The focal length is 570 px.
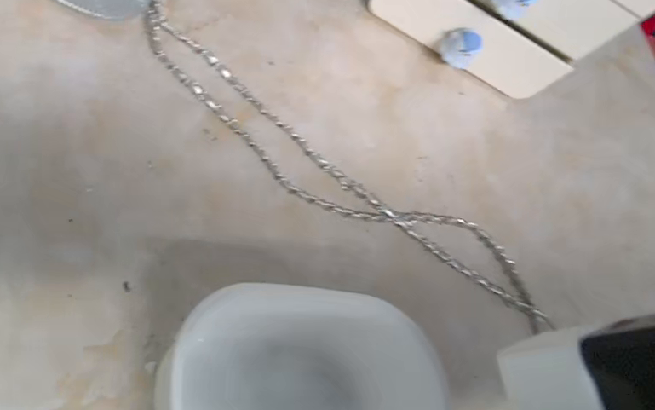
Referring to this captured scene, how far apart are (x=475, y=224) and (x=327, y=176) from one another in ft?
0.439

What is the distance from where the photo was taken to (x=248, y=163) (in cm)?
40.8

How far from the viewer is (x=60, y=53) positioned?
1.165 feet

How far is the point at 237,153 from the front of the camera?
0.406 m

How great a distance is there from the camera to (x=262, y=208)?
1.317 feet

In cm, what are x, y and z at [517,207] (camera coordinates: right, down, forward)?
(14.6, 0.0, 54.0)

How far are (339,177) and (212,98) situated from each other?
11.1 cm

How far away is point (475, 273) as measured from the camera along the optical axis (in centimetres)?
48.2

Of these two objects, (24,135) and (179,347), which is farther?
(24,135)

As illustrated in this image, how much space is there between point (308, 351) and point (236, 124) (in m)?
0.156

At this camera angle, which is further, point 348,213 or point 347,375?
point 348,213

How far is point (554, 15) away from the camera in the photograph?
1.742ft

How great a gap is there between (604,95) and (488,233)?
0.254 metres

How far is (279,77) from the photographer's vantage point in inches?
17.86

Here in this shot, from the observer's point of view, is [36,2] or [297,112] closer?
[36,2]

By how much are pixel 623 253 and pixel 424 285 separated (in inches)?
8.77

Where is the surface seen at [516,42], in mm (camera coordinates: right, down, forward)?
(152, -133, 553)

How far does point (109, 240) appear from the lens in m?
0.331

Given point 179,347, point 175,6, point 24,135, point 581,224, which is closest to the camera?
point 179,347

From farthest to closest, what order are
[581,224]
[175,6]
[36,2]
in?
[581,224], [175,6], [36,2]

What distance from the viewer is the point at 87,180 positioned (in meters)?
0.336

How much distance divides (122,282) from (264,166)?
13.6cm

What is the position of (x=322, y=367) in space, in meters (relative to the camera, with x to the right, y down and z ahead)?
(-0.008, 0.097, 0.383)
